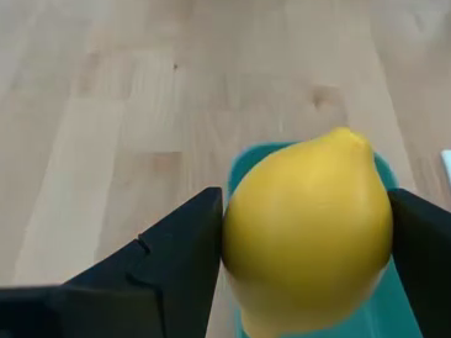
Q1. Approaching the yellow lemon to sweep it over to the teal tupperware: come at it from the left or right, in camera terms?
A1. left

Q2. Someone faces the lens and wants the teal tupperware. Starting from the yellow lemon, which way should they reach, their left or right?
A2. left

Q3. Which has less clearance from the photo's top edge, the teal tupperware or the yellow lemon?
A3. the yellow lemon

